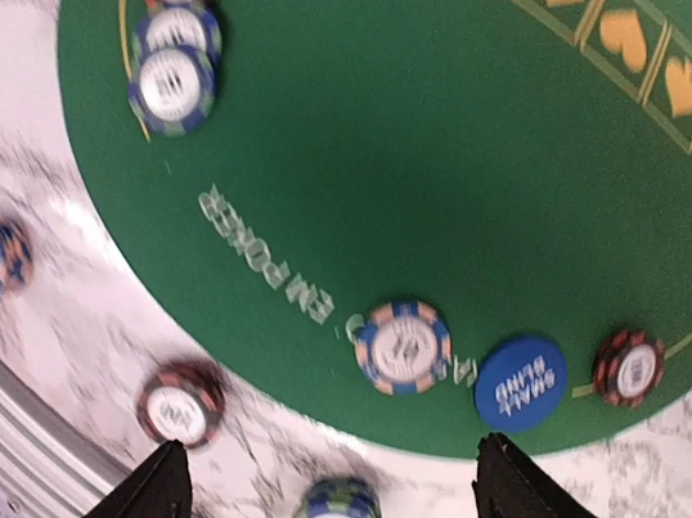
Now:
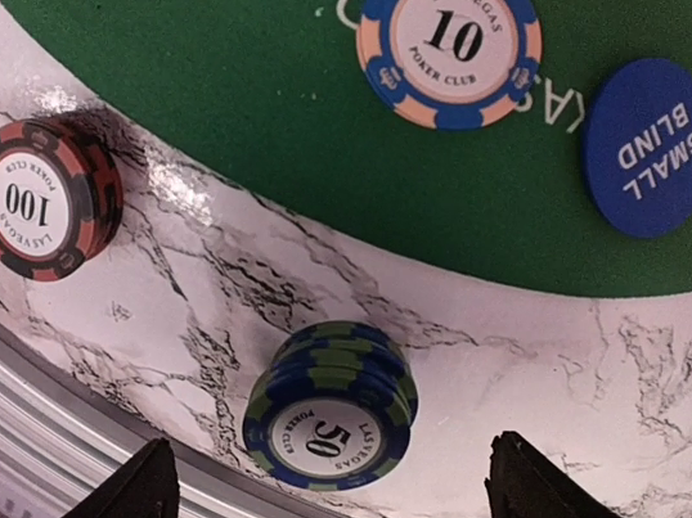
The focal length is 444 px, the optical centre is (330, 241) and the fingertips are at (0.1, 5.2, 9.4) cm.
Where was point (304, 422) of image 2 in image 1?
out of view
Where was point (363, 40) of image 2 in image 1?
[359, 352]
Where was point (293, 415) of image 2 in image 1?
out of view
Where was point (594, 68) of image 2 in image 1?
[485, 349]
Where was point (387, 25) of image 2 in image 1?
[370, 345]
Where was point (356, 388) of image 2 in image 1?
[350, 511]
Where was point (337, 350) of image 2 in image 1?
[340, 492]
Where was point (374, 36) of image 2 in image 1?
[364, 350]
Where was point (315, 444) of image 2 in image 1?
out of view
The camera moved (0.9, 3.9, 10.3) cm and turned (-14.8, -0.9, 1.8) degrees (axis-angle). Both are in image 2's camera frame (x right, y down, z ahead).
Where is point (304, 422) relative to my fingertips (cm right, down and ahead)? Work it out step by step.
In image 1: out of view, so can't triangulate
Depth by eye ≈ 9.5 cm
Right of the camera ≈ -0.6 cm
Down from the camera ≈ 4.1 cm
Offset = (right, down, depth) - fingertips = (-0.6, 4.1, 9.5) - (0.1, 5.2, 9.4) = (-0.7, -1.1, 0.1) cm
Between the fingers? maybe
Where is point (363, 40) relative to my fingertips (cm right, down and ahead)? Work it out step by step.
In image 1: (359, 352)
Lens distortion: too large to triangulate
Depth by eye ≈ 8.4 cm
Right of the camera ≈ 0.7 cm
Down from the camera ≈ -4.1 cm
Offset = (right, down, depth) - fingertips = (0.7, -4.1, 8.4) - (0.1, 5.2, 9.4) = (0.6, -9.3, -1.0) cm
Between the fingers? no
